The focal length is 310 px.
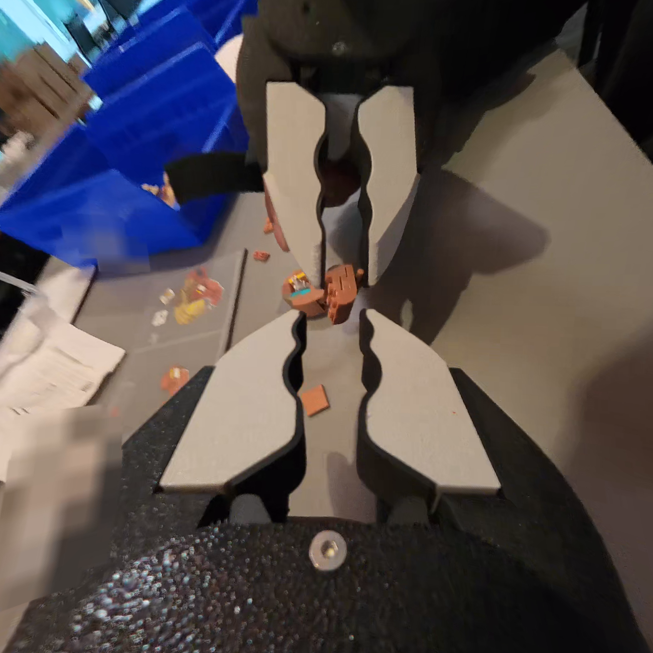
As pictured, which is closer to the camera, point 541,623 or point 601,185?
point 541,623

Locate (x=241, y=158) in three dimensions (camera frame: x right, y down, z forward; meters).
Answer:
(-0.047, -0.093, 0.178)

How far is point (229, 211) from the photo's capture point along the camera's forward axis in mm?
371

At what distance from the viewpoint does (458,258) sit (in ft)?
0.68

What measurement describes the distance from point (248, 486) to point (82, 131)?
2.144 feet

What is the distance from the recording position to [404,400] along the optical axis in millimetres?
81

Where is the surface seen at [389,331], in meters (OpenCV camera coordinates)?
(0.022, 0.002, 0.110)

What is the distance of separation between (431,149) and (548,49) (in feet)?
0.41

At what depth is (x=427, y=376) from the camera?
3.52 inches

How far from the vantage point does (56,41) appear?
16.057ft

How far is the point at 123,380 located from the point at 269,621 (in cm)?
31.8

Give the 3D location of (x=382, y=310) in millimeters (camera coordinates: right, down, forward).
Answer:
(39, -11, 214)

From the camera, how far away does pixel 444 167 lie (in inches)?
10.03

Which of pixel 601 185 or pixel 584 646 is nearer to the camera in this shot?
pixel 584 646

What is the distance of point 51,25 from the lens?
15.866ft

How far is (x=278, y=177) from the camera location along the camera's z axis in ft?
0.47

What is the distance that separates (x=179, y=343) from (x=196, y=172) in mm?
161

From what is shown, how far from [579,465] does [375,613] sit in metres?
0.14

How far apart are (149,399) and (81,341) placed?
0.17 metres

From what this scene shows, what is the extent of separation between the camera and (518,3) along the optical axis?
0.24 metres

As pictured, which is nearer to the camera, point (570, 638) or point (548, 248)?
point (570, 638)
